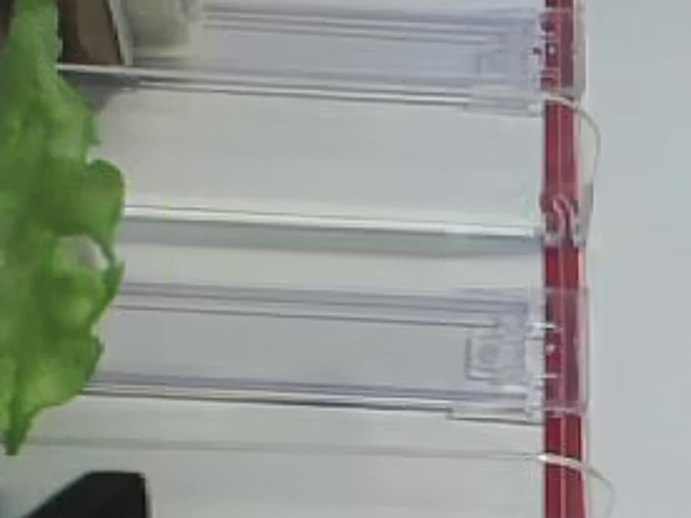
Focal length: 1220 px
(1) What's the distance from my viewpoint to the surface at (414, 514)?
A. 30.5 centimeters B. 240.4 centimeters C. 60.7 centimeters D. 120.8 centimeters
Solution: A. 30.5 centimeters
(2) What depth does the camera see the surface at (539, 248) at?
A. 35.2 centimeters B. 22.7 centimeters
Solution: A. 35.2 centimeters
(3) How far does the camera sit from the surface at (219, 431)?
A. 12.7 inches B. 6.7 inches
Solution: A. 12.7 inches
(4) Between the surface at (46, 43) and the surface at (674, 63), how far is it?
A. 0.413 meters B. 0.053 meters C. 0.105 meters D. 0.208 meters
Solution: D. 0.208 meters
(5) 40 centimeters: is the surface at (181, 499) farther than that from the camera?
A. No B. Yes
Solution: A. No
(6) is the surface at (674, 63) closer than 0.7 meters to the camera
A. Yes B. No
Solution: A. Yes
